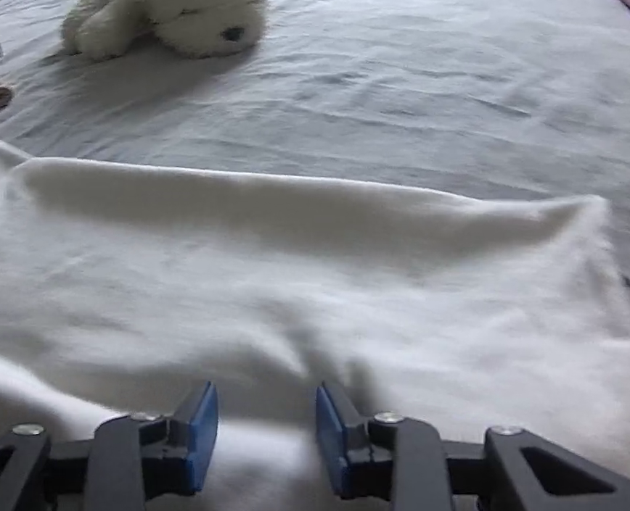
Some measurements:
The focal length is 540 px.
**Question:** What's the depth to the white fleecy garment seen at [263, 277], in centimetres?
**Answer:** about 21.5 centimetres

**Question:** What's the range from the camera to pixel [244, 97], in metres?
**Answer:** about 0.398 metres

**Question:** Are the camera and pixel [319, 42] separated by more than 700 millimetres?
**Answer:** nope

